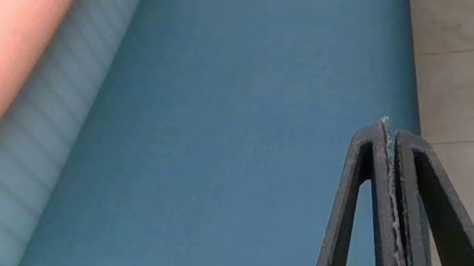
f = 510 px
I want to know how far the blue bench at pixel (229, 131) is from the camera. Measure in centimeters.
79.5
From the camera, how far is the spot at (252, 185), in centimeters?
71.6
Looking at this photo, what's the depth of the spot at (158, 246), in centimeters?
70.6
